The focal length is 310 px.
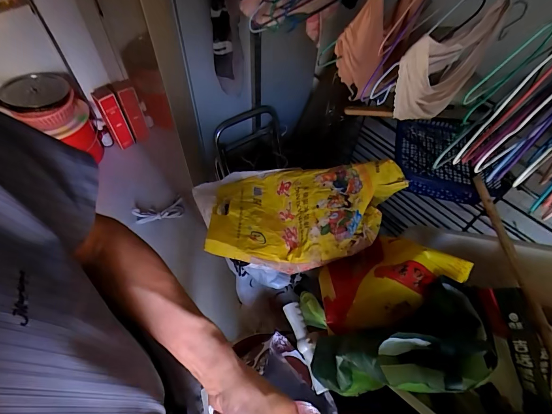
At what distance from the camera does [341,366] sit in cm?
50.8

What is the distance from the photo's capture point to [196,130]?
3.876ft

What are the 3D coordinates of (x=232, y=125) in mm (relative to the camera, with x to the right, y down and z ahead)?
(-171, -316, 1201)

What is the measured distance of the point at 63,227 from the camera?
27.4 centimetres

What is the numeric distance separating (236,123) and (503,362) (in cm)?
103.8

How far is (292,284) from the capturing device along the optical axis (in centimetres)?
90.5

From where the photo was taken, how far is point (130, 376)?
28.1 centimetres

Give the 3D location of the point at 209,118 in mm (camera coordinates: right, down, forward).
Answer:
(-241, -320, 1111)

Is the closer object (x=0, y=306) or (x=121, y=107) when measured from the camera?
(x=0, y=306)

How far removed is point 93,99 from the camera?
5.467ft

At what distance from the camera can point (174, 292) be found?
14.79 inches

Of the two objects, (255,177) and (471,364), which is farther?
(255,177)

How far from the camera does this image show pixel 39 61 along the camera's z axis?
146.6 cm

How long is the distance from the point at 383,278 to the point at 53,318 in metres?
0.56

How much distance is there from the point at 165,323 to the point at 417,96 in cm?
58.1

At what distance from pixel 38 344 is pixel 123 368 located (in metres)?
0.10

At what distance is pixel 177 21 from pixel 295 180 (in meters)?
0.54

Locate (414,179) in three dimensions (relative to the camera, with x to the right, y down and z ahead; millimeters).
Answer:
(368, -72, 858)

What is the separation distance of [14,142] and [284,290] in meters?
0.84

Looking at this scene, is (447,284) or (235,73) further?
(235,73)

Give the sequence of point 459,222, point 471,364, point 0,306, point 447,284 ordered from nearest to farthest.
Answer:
point 0,306 → point 471,364 → point 447,284 → point 459,222

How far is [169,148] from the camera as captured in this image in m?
1.76

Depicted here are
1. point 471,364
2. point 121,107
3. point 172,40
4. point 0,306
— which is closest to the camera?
point 0,306
